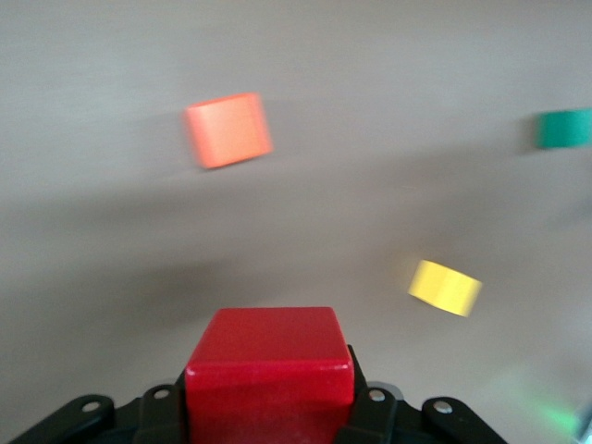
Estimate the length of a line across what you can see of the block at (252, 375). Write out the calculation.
Physical size ≈ 5.1 cm
Edges: (185, 375), (352, 375)
Apparent size = 352 − 185 = 167 px
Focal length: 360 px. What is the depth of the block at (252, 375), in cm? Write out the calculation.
Depth = focal length × physical size / apparent size = 360 × 5.1 / 167 = 11.0 cm
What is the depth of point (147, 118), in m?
0.300
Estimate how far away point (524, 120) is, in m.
0.500
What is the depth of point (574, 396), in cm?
73.8
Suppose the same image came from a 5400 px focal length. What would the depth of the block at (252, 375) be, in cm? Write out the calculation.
Depth = focal length × physical size / apparent size = 5400 × 5.1 / 167 = 164.9 cm
